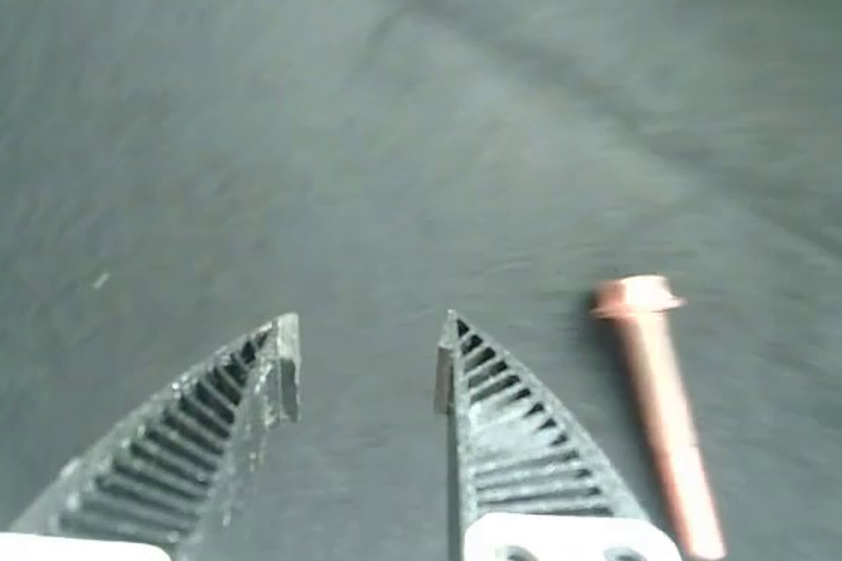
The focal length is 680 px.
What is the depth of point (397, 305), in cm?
19.4
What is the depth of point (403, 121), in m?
0.21
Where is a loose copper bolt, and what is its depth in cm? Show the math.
Location: (655, 413)
Edges: (627, 277), (725, 542)
Size in pixels = √((725 − 627)² + (542 − 277)²) = 283 px
Actual size ≈ 7.9 cm
Distance = focal length × actual size / size in pixels = 680 × 7.9 / 283 = 19.0 cm
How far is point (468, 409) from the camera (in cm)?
10.4
